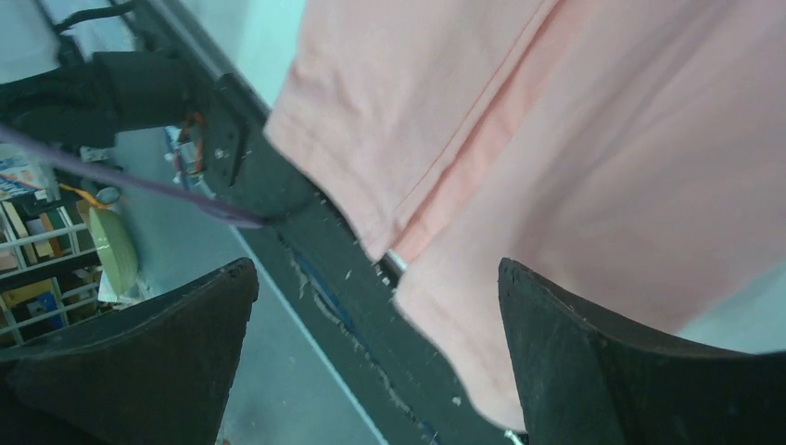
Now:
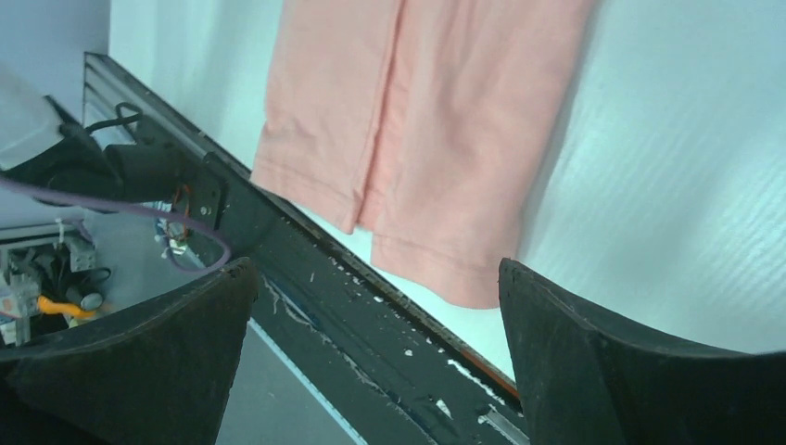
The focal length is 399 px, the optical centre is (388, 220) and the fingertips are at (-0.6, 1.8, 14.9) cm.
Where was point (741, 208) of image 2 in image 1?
out of view
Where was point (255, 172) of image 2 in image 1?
[272, 126]
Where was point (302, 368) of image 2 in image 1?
[329, 356]
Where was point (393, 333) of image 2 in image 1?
[441, 374]
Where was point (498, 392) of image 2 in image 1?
out of view
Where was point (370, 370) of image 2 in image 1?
[405, 392]
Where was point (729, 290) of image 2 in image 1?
out of view
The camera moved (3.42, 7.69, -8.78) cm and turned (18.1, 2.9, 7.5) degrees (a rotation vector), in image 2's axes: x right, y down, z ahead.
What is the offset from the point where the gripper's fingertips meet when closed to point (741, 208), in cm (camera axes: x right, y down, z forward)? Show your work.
In image 1: out of view, so can't triangulate
Depth by eye ≈ 16.2 cm
Right of the camera ≈ 14.6 cm
Down from the camera ≈ -0.5 cm
From the fingertips = (right, down, depth) − fingertips = (14.6, -0.5, 16.2) − (-0.6, 1.8, 14.9) = (15.2, -2.3, 1.3) cm
Between the fingers? no
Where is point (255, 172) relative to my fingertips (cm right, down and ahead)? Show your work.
In image 1: (272, 126)
Lens distortion: small
Without the rotation = (272, 126) rotated by (-18.1, -2.9, -7.5) degrees = (249, 270)
Parallax in y = 270 − 172 = 98 px
Pixels from centre = 270 − 220 = 50 px
Depth = (focal length × move down − pixels from centre × move ahead) / parallax = (399 × 7.69 − 50 × (-8.78)) / 98 = (3068.31 − (-439)) / 98 = 3507.31 / 98 = 35.8 cm
Right of the camera = (x − centre x) × depth / focal length = (255 − 388) × 35.8 / 399 = -11.9 cm
Down from the camera = (y − centre y) × depth / focal length = (172 − 220) × 35.8 / 399 = -4.3 cm
From the fingertips = (right, down, depth) − fingertips = (-11.9, -4.3, 35.8) − (-0.6, 1.8, 14.9) = (-11.3, -6.1, 20.9) cm
Between the fingers? no
